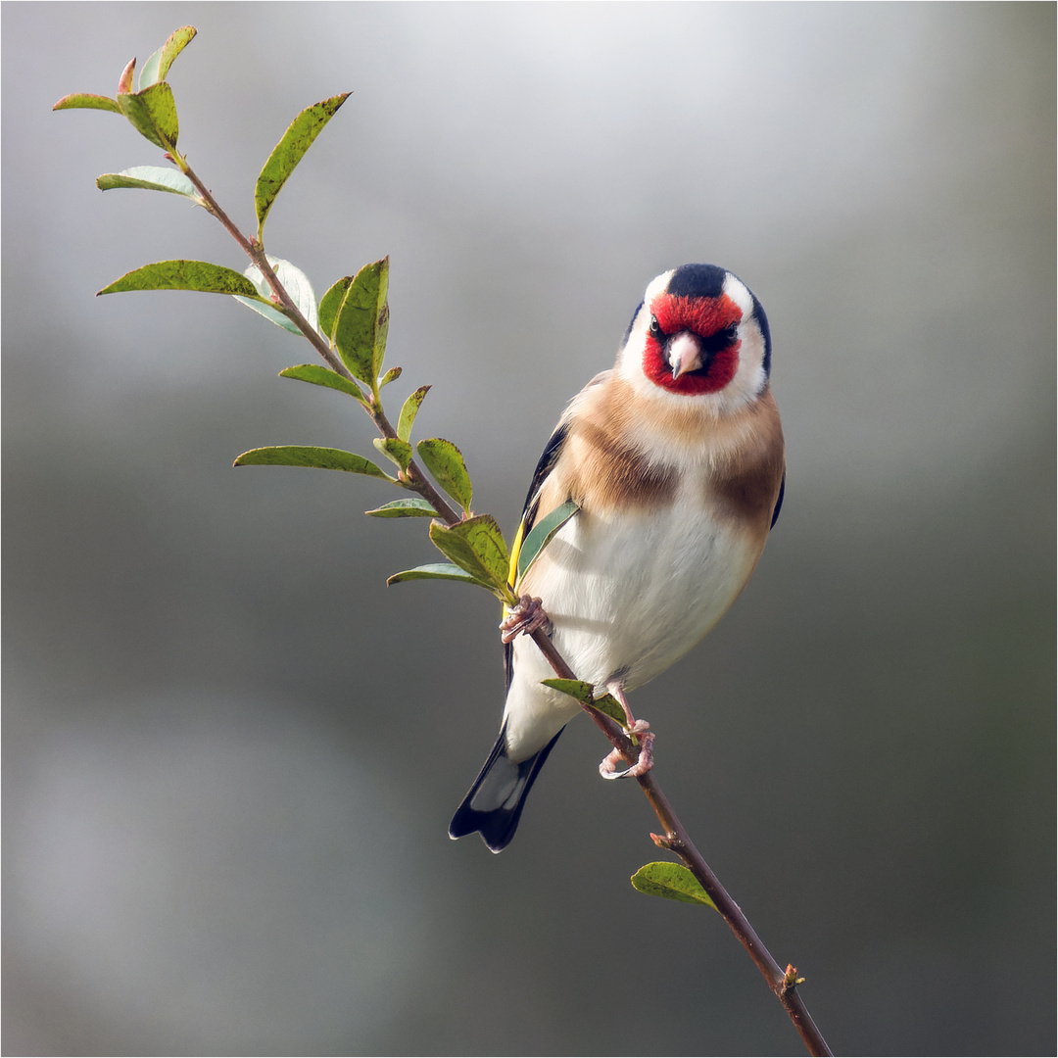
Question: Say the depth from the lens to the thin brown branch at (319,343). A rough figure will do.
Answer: Estimated at 0.27 m.

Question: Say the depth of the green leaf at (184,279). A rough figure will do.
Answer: Estimated at 0.27 m.

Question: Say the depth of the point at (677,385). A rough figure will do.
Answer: Estimated at 0.39 m.

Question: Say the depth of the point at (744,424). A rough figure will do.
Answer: Estimated at 0.40 m.

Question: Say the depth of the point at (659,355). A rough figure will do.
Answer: Estimated at 0.39 m.

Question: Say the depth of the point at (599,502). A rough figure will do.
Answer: Estimated at 0.40 m.

